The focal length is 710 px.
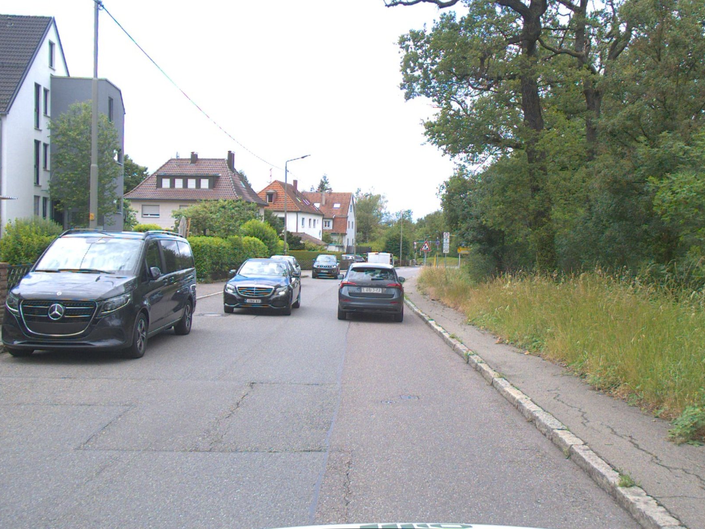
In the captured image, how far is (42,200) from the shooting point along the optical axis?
3989 cm

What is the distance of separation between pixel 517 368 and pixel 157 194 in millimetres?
68772

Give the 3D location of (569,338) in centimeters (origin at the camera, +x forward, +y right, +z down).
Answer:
(1070, 330, 108)

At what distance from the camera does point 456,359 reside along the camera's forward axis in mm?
11680

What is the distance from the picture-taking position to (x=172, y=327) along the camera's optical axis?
44.2ft

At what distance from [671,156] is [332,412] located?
1241cm

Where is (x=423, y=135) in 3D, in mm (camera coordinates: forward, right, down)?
(30520, 3070, -5313)

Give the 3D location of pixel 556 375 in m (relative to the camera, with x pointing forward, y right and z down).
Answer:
(9.53, 2.75, 1.43)

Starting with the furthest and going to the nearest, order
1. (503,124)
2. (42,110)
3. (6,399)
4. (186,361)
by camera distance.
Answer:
(42,110)
(503,124)
(186,361)
(6,399)

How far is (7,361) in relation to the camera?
397 inches

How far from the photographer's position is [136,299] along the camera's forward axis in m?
10.6

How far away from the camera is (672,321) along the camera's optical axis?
902 centimetres

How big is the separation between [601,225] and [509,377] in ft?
47.6

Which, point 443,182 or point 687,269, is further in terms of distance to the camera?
point 443,182

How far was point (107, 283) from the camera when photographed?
34.6ft

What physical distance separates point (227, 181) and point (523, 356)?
65.5 metres

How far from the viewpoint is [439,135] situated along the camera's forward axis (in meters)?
31.2

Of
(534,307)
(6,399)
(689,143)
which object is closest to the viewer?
(6,399)

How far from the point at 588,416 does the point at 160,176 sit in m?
72.5

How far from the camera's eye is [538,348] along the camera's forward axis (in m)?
12.1

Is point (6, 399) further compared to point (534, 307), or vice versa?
point (534, 307)

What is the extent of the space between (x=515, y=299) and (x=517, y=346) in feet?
6.99

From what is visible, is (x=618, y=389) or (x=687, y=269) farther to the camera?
(x=687, y=269)
